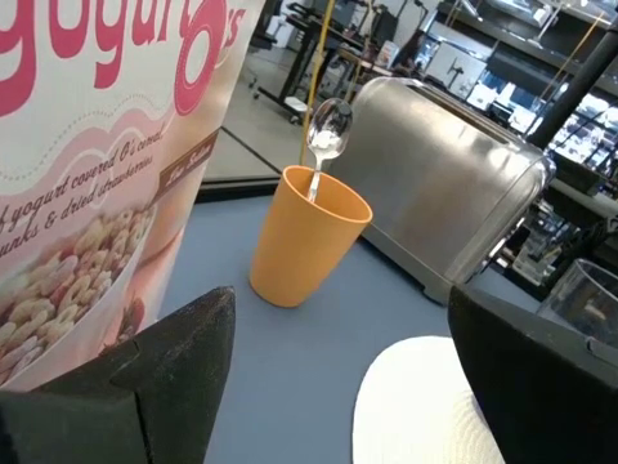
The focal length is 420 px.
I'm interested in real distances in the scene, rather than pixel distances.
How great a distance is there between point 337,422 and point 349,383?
41mm

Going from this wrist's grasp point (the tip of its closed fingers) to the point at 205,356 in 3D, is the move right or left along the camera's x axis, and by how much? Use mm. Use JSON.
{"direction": "left", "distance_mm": 29}

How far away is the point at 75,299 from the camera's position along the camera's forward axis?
0.456ft

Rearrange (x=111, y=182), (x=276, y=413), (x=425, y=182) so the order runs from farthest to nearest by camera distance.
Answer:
(x=425, y=182)
(x=276, y=413)
(x=111, y=182)

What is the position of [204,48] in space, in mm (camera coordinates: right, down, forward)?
(-39, -67, 153)

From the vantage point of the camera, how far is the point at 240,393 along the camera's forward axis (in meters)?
0.269

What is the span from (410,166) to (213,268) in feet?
0.878

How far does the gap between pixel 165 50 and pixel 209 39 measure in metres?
0.033

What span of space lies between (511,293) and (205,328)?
0.666 m

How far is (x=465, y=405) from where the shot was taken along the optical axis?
36.1 centimetres

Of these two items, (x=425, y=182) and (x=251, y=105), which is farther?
(x=251, y=105)

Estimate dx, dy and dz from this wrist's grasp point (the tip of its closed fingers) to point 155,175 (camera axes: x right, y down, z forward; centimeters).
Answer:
(-6.8, -4.2, 5.1)

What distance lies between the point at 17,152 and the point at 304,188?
0.297m

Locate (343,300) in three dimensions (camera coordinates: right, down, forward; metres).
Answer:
(0.034, 0.069, 0.418)

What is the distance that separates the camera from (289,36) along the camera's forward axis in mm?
4906

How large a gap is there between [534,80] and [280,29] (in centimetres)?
285.9

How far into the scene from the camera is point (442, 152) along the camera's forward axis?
1.572 ft

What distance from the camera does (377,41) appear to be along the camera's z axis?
4572 mm

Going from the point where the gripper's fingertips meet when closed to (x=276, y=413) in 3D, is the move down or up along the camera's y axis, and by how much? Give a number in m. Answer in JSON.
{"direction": "down", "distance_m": 0.097}

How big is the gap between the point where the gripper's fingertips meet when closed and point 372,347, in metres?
0.281

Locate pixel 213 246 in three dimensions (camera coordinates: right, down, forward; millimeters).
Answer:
(-91, 14, 393)

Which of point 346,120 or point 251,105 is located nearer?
point 346,120

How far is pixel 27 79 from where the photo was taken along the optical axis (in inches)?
3.04

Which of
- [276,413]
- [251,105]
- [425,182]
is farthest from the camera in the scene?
[251,105]

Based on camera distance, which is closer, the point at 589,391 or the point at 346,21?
the point at 589,391

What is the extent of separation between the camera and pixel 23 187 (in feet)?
0.293

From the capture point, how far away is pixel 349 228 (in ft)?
1.061
